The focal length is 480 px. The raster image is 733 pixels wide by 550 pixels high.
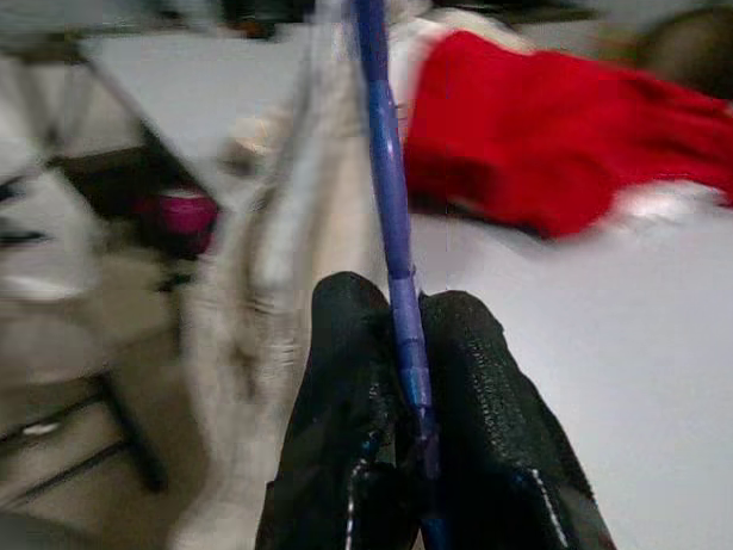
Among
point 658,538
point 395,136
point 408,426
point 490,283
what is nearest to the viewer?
point 408,426

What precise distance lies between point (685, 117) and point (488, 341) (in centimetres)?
49.8

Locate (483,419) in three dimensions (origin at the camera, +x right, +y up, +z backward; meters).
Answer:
(0.015, -0.018, -0.060)

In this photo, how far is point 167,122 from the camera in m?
0.48

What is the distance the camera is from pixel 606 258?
0.37 m

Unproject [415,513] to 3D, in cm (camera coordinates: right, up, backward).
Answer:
(0.6, -3.0, -6.1)

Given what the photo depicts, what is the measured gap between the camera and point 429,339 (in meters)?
0.08

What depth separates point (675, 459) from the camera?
241 millimetres

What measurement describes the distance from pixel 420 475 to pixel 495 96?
403 mm

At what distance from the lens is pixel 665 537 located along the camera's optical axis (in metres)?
0.21

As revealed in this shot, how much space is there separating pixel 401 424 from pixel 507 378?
0.054 feet

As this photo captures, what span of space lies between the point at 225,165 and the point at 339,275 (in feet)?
1.18

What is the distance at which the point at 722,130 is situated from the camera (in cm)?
45.0

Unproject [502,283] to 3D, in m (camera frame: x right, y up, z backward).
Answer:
(0.094, -0.006, -0.333)

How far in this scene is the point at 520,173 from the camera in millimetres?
366

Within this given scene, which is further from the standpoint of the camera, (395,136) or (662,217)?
(662,217)

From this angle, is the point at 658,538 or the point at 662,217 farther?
the point at 662,217

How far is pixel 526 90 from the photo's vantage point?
40.7 centimetres

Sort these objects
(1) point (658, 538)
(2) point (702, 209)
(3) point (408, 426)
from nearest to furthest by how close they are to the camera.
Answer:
(3) point (408, 426) < (1) point (658, 538) < (2) point (702, 209)

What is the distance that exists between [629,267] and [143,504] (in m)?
0.85

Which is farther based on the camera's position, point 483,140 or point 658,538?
point 483,140

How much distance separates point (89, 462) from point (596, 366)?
932 millimetres

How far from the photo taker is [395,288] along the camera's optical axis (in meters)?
0.08
